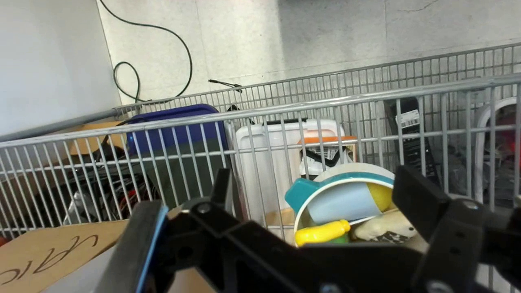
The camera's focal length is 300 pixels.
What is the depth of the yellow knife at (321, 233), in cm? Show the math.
True size ≈ 5.6 cm
Edge pixels: (295, 239), (350, 227)
Size in pixels = √((350 − 295)² + (239 − 227)²) = 56 px
Depth = focal length × true size ÷ size in pixels = 300 × 5.6 ÷ 56 = 30.0 cm
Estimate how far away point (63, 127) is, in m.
0.891
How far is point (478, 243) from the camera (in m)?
0.088
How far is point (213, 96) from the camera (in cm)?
112.7
